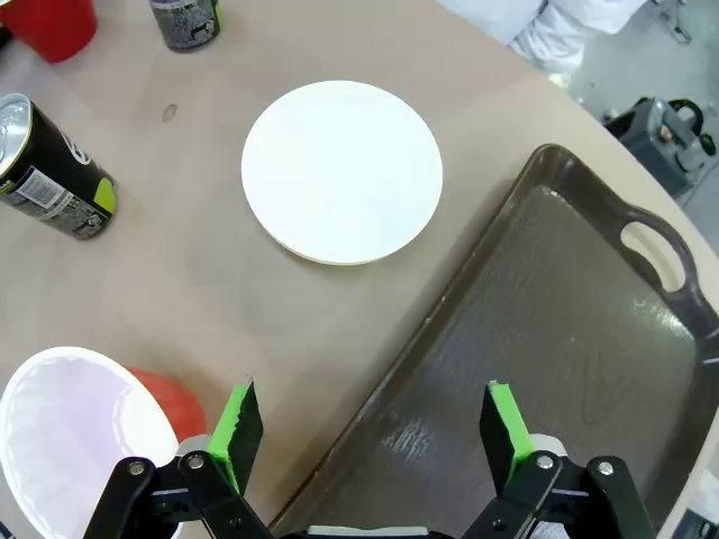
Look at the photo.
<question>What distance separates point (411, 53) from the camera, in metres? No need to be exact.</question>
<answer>0.30 m</answer>
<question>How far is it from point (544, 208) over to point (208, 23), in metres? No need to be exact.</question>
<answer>0.29 m</answer>
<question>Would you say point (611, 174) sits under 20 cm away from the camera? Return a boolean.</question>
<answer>False</answer>
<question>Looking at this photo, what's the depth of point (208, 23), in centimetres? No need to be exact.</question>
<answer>25 cm</answer>
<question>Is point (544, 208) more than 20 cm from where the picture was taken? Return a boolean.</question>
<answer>True</answer>
